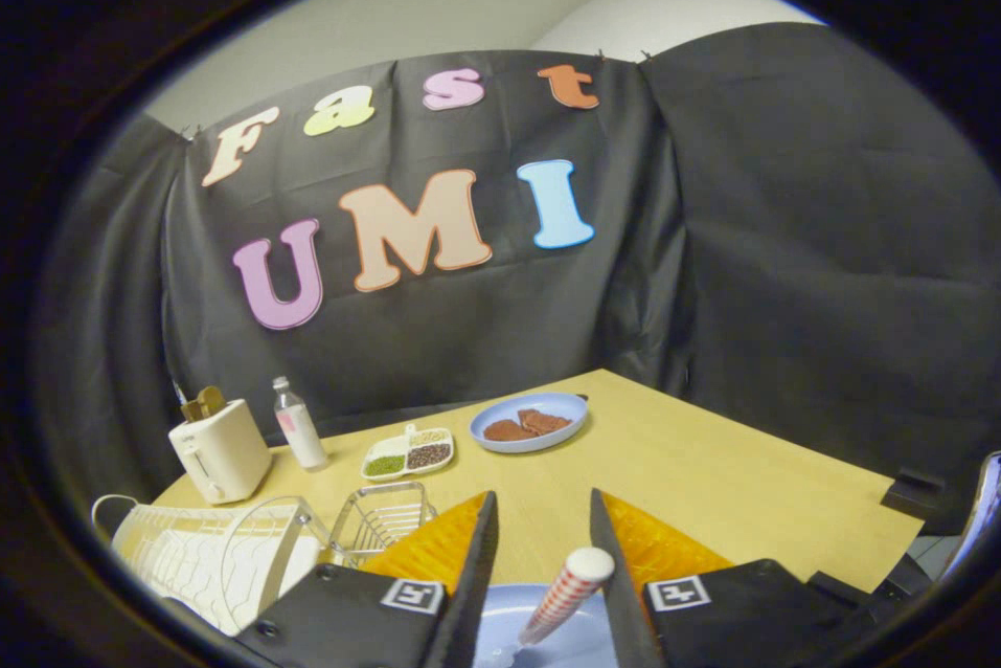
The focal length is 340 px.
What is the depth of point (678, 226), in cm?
98.5
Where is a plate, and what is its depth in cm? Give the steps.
Position in the image: (564, 404)
Edge pixels: (471, 434), (587, 411)
Span in the image = sqrt((587 - 471)^2 + (434 - 411)^2) = 118 px
Real span: about 21.1 cm
Depth = focal length * real span / span in the image = 340 * 21.1 / 118 = 60.8 cm
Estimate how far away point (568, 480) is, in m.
0.423
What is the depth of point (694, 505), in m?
0.323
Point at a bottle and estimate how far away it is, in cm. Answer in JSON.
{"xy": [289, 407], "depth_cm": 47.8}
